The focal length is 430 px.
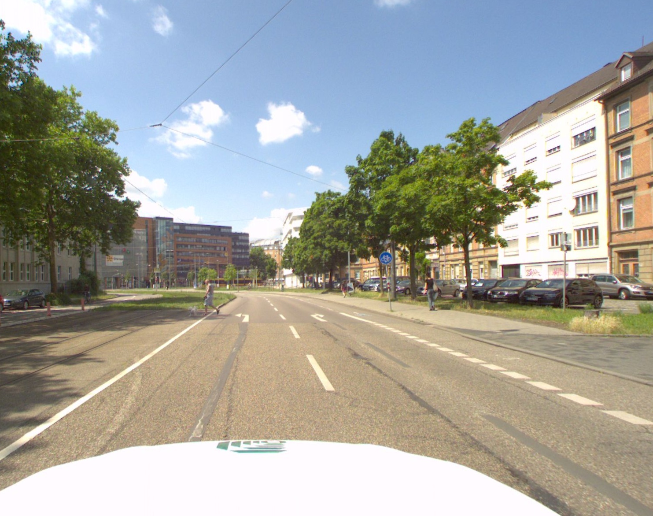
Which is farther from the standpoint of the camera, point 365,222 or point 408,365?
point 365,222

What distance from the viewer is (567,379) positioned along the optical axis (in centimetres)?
761

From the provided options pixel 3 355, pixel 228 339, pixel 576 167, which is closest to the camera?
pixel 3 355

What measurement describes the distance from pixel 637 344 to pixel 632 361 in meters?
2.56

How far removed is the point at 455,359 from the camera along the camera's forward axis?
922 cm

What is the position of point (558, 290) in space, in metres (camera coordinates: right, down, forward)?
(10.09, 1.53, 21.62)

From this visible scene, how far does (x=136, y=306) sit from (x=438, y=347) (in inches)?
786

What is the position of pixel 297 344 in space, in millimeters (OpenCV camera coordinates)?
(-800, 2124, 10579)

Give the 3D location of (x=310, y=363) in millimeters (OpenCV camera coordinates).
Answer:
(-384, 1992, 8178)

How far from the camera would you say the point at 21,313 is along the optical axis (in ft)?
69.8

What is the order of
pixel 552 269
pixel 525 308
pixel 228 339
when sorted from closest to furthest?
pixel 228 339, pixel 525 308, pixel 552 269

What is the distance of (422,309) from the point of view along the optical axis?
72.7ft

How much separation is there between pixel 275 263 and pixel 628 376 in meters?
71.8

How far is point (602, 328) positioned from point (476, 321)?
12.5ft

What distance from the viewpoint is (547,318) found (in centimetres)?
1624

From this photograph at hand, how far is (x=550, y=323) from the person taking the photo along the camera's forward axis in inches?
597

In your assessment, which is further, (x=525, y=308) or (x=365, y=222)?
(x=365, y=222)

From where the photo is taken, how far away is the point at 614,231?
3617cm

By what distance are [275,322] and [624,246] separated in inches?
1176

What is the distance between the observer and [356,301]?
3215cm

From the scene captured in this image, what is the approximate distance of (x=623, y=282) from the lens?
30610mm

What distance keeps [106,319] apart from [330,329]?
9832 millimetres

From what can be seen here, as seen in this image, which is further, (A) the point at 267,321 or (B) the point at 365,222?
(B) the point at 365,222
